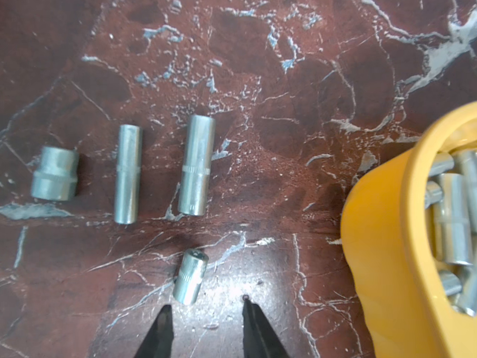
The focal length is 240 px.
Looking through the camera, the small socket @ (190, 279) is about 12.7 centimetres away.
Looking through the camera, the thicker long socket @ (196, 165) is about 12.3 centimetres away.
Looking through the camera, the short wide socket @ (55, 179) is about 11.1 centimetres away.
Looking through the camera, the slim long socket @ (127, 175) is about 12.1 centimetres away.
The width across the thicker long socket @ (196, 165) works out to 1.5 centimetres.
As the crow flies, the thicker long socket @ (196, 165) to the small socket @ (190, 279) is 5.6 centimetres.
